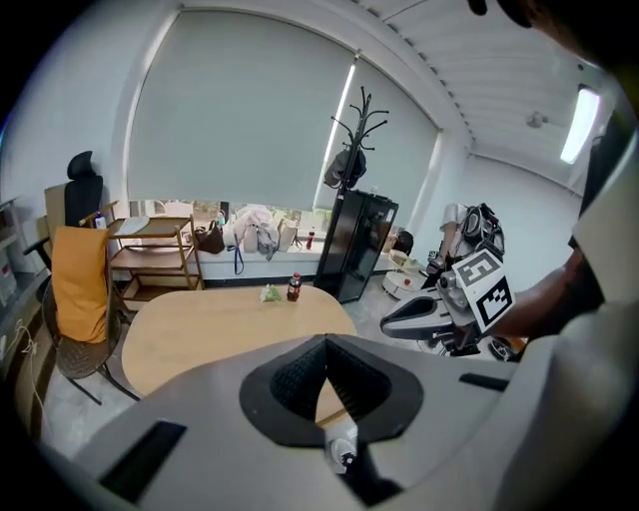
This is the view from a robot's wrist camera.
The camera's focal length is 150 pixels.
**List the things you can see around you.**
I can see a wooden table, a bottle with a red cap, a chair with an orange cloth over it, a shelved wooden cart, a black cabinet, a coat rack, bags and a black-and-white square marker.

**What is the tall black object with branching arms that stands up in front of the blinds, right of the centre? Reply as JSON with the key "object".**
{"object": "coat rack"}

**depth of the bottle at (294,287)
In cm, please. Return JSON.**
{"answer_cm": 70.4}

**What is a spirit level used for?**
A spirit level is used to check whether a surface is perfectly horizontal or vertical.

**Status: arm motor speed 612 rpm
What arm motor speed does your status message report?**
612 rpm

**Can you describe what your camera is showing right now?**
It's a fisheye view of a bright room with furniture in front of large windows covered by blinds, and part of a person's arm at the right.

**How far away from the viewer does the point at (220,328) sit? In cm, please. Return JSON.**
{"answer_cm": 49.6}

